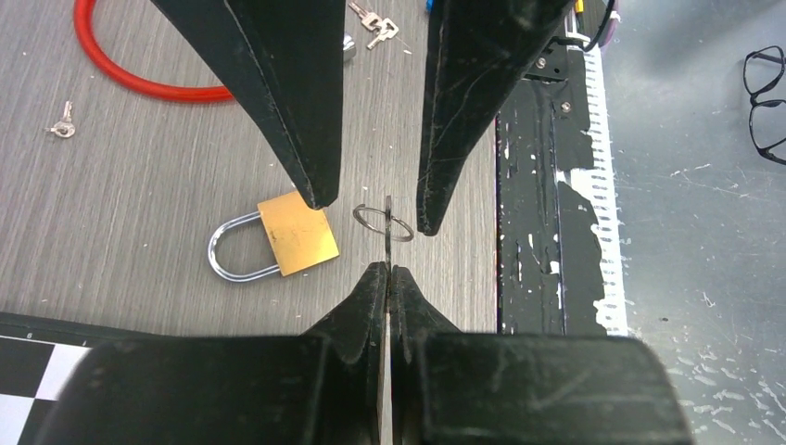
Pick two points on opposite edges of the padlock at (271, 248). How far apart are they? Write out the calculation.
True span ~ 5.3 cm
Opposite edges: (257, 210), (279, 270)
Apparent span = sqrt((279 - 257)**2 + (270 - 210)**2) = 64 px
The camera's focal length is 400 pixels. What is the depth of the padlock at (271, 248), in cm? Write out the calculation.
Depth = focal length * true span / apparent span = 400 * 5.3 / 64 = 33.1 cm
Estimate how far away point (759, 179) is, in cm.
45.3
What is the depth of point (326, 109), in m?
0.107
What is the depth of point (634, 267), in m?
0.396
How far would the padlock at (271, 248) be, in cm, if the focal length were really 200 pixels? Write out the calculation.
Depth = focal length * true span / apparent span = 200 * 5.3 / 64 = 16.6 cm
